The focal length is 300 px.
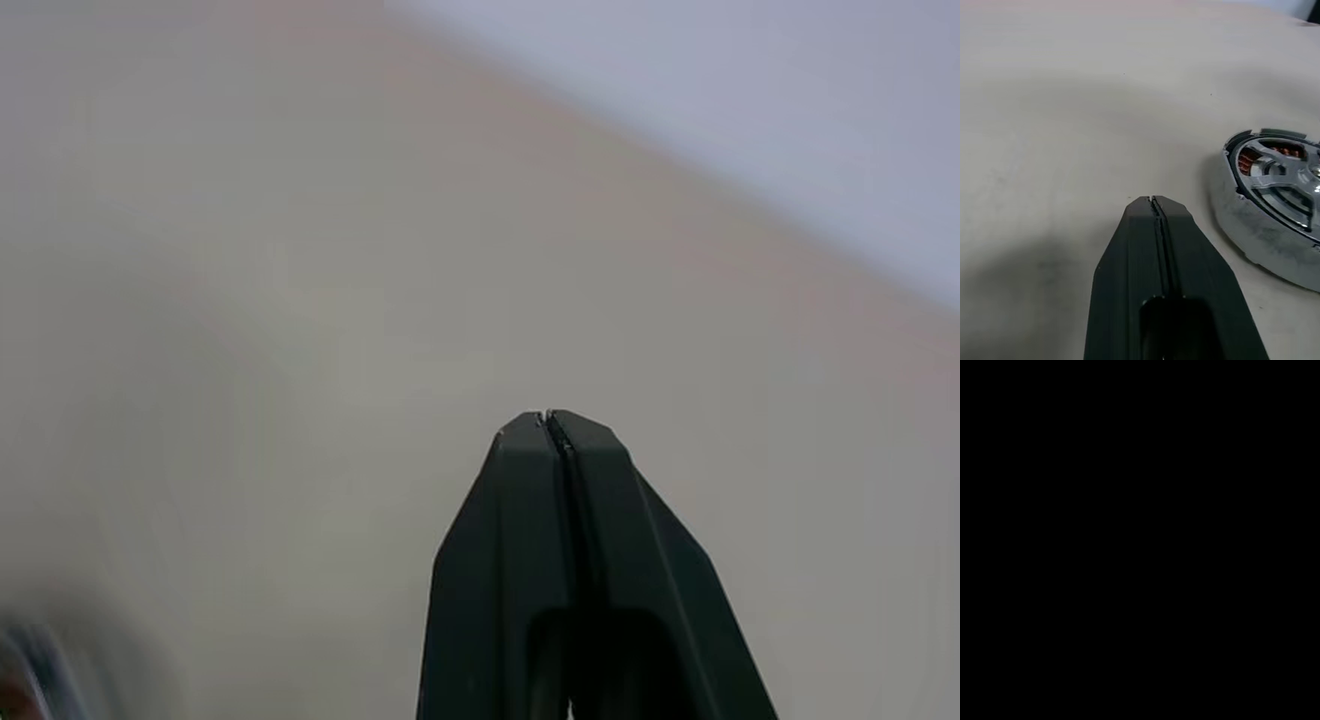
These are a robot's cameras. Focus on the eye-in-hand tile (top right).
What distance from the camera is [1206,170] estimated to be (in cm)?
18.1

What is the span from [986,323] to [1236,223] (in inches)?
4.23

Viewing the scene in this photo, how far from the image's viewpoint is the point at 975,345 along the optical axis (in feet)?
0.29

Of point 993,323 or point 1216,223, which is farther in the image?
point 1216,223

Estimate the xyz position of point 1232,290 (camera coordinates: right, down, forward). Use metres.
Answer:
(0.019, 0.023, 0.062)

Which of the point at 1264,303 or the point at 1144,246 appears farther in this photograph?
the point at 1264,303

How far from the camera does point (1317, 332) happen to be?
0.11m

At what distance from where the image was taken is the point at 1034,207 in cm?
13.8

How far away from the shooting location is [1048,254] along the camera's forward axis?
0.12 meters

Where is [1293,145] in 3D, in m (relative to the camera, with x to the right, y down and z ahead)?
(0.086, -0.019, 0.168)

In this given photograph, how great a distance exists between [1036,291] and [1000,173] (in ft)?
0.24

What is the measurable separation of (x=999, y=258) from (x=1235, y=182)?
10.7cm

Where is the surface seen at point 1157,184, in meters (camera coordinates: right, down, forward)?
(0.009, 0.003, 0.165)

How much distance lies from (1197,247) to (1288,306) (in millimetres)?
77

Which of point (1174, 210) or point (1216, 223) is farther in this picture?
point (1216, 223)

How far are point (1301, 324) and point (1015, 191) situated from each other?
13.7 centimetres

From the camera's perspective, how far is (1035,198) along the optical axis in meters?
0.14

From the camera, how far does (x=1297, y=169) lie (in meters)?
0.15

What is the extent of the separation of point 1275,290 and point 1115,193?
8.5cm

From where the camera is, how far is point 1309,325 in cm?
11.3

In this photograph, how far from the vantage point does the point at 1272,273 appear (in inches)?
5.13

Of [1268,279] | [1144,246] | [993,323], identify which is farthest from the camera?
[1268,279]

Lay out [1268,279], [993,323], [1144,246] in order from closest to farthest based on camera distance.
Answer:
[1144,246] → [993,323] → [1268,279]
